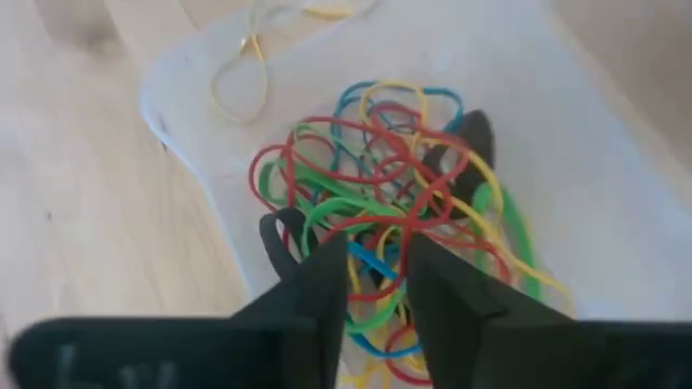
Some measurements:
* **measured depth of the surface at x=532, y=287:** 161 mm
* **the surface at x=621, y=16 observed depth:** 191 mm
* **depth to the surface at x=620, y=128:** 181 mm
